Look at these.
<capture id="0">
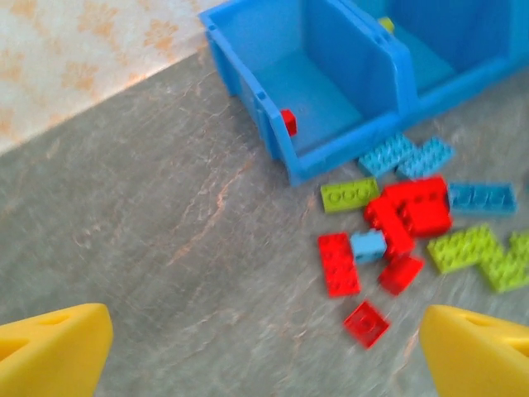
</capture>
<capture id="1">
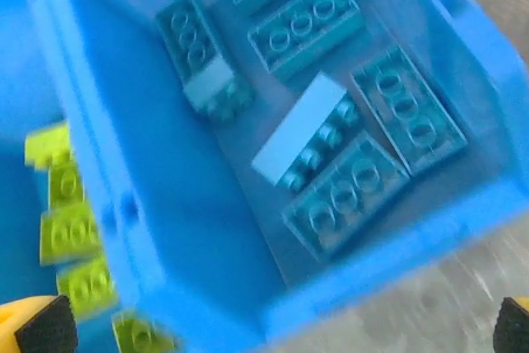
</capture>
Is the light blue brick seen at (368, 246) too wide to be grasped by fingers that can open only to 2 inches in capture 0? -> No
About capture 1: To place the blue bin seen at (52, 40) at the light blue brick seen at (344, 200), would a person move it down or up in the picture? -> down
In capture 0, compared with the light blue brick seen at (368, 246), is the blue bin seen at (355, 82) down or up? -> up
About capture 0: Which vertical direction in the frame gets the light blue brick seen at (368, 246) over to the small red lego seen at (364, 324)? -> down
